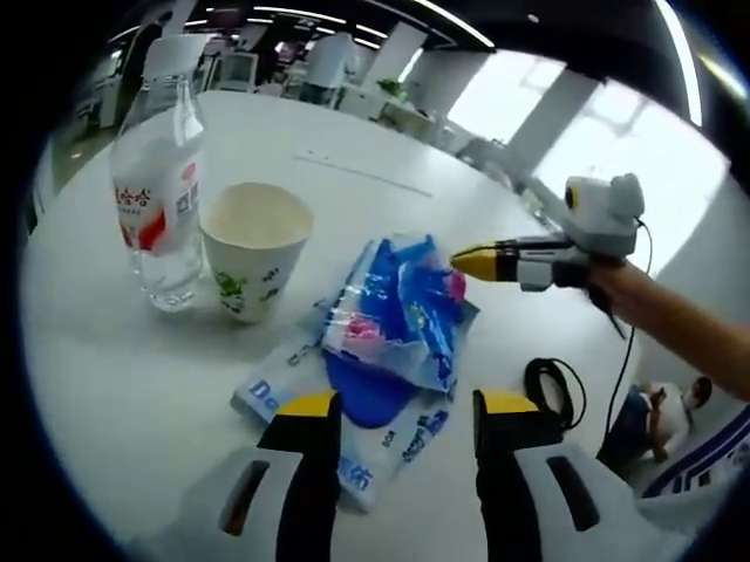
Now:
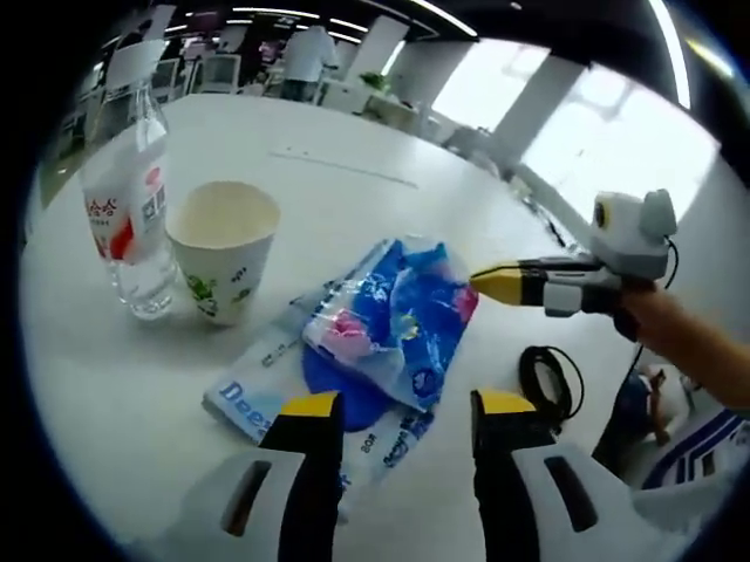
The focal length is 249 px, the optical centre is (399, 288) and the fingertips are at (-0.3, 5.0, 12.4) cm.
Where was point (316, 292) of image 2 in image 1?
[333, 296]
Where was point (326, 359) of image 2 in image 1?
[348, 362]
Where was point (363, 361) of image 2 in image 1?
[386, 358]
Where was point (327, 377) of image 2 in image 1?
[345, 378]
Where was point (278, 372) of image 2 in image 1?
[303, 372]
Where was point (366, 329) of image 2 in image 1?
[378, 328]
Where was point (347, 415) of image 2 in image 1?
[361, 413]
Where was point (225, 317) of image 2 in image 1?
[250, 315]
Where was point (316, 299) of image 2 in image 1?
[331, 303]
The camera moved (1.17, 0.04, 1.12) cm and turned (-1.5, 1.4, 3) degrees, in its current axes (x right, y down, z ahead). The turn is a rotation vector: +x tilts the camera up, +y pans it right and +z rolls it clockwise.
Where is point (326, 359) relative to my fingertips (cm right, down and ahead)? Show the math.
Match in image 1: (348, 362)
Lens distortion: too large to triangulate
Depth ≈ 15.4 cm
Right of the camera ≈ -4.7 cm
Down from the camera ≈ 4.7 cm
From the fingertips = (right, down, depth) - fingertips = (-4.7, 4.7, 15.4) - (-0.3, 5.0, 12.4) = (-4.4, -0.3, 3.0) cm
Between the fingers? no
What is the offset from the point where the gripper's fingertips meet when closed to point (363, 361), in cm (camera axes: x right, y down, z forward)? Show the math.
Match in image 1: (386, 358)
Lens distortion: small
With the camera's turn undone = (386, 358) rotated by (1.5, -1.4, -3) degrees = (383, 352)
Disparity in x = 383 - 363 = 20 px
Pixels from centre = 383 - 399 = -16 px
Depth = (focal length · move right - pixels from centre · move ahead) / disparity = (249 · 1.17 - (-16) · 1.12) / 20 = (291.33 - (-17.92)) / 20 = 309.25 / 20 = 15.5 cm
Right of the camera ≈ -2.3 cm
Down from the camera ≈ 4.7 cm
From the fingertips = (right, down, depth) - fingertips = (-2.3, 4.7, 15.5) - (-0.3, 5.0, 12.4) = (-2.0, -0.3, 3.1) cm
Between the fingers? no
